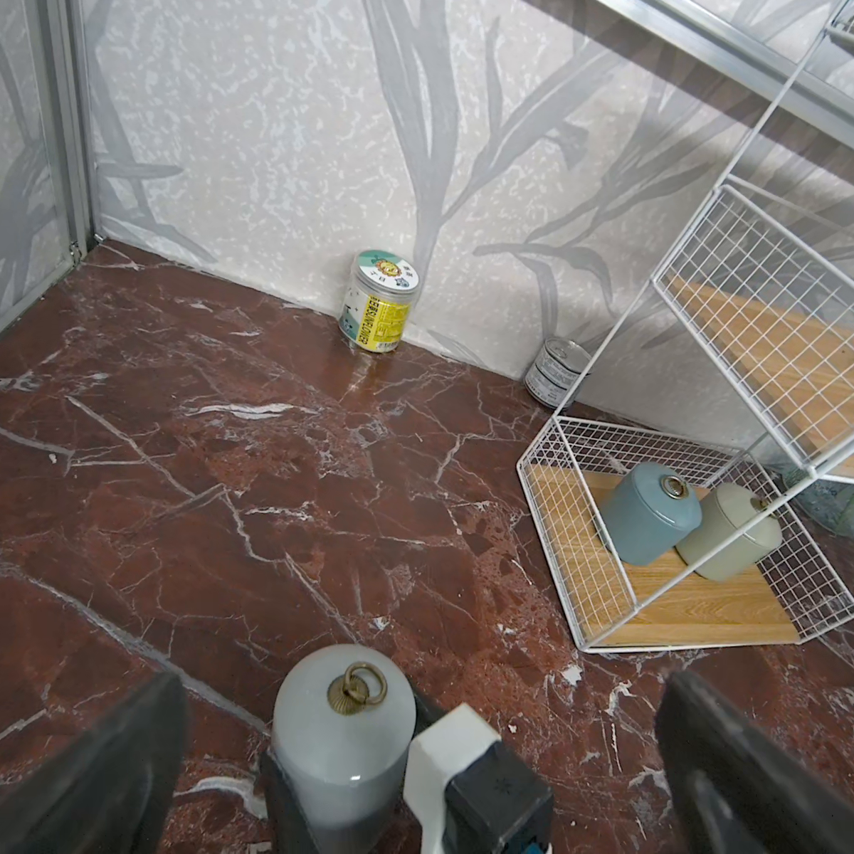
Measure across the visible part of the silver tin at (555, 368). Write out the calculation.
Physical span ≈ 9.1 cm
Edge pixels: (538, 401), (571, 341)
Apparent span = √((571 - 538)² + (401 - 341)²) = 68 px
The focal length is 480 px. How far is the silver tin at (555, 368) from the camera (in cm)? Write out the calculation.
Depth = focal length · physical span / apparent span = 480 · 9.1 / 68 = 64.2 cm
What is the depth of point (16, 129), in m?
0.449
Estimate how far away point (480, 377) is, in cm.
64.5
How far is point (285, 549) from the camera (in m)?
0.390
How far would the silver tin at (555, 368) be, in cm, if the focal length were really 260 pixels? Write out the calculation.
Depth = focal length · physical span / apparent span = 260 · 9.1 / 68 = 34.8 cm
